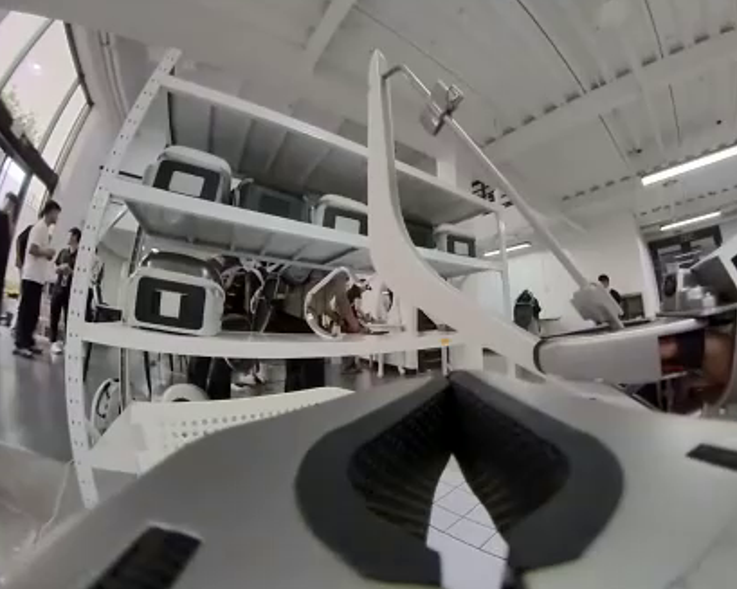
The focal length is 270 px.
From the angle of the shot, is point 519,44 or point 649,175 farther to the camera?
point 649,175

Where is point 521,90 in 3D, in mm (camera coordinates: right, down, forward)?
(1151, -1608, 1529)

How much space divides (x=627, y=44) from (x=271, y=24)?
7.506 feet

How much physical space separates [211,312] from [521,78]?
7.817 ft

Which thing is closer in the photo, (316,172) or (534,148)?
(316,172)

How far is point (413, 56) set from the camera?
4.664 feet

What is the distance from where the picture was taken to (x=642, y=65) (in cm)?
87.8

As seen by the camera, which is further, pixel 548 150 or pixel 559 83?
pixel 548 150

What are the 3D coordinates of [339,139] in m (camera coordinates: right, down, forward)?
(-0.147, -0.648, 1.053)

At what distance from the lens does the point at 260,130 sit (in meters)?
1.011

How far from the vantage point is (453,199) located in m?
1.485

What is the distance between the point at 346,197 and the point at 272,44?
3.976ft

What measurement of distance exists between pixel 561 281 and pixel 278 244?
5.076 meters

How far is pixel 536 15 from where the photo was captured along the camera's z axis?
0.878 meters

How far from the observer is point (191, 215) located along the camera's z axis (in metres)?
0.799

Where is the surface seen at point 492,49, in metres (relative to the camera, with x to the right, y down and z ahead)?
(0.755, -1.640, 1.227)

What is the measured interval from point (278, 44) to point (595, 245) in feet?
17.626

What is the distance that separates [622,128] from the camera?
1.579m

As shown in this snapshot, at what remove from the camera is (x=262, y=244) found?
4.021ft

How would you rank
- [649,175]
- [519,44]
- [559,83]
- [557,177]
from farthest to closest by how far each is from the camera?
1. [557,177]
2. [649,175]
3. [559,83]
4. [519,44]

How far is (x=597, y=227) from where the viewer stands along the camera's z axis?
3.675 meters

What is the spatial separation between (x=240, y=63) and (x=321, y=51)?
0.540m

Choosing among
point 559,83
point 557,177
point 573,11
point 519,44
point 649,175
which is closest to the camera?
point 573,11
